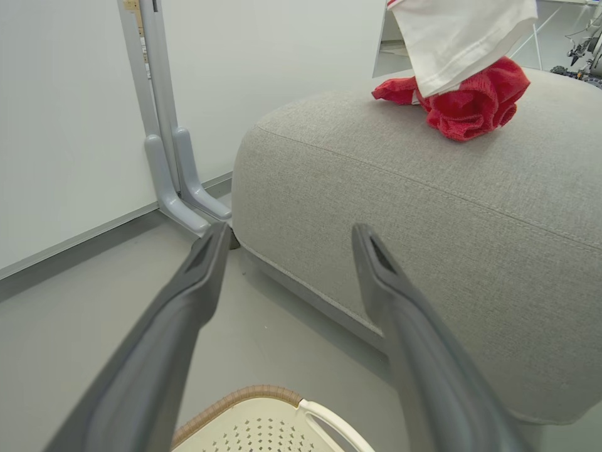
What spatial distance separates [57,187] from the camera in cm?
51.9

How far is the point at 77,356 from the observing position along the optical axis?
467 millimetres

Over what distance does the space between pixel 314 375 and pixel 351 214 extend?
0.276 meters

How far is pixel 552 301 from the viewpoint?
289 millimetres

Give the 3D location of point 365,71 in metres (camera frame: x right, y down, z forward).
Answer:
(0.254, -0.612, 1.207)

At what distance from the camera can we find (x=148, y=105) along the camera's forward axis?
0.596m

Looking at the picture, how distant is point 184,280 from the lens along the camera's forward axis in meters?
0.079

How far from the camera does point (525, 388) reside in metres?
0.330

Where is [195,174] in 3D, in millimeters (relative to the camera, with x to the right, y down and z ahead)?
(-256, -124, 728)

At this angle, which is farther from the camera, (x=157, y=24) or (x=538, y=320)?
(x=157, y=24)

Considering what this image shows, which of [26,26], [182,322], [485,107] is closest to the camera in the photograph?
[182,322]

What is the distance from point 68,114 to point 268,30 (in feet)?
1.686

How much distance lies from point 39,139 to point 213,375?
1.575ft

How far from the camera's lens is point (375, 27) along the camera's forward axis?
1134 mm

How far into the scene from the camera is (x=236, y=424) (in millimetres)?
325

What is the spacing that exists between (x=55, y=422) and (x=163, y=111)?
1.857ft

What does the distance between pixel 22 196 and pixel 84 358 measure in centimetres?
29.3

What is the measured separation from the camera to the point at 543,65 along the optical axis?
9.163 ft

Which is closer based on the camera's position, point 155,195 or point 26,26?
point 26,26

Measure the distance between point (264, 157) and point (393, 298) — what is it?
38.9cm

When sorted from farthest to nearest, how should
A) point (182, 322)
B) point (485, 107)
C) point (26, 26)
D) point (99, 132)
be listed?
point (99, 132), point (26, 26), point (485, 107), point (182, 322)

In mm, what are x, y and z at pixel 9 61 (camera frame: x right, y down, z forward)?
(-427, -241, 398)

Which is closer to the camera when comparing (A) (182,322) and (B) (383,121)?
(A) (182,322)
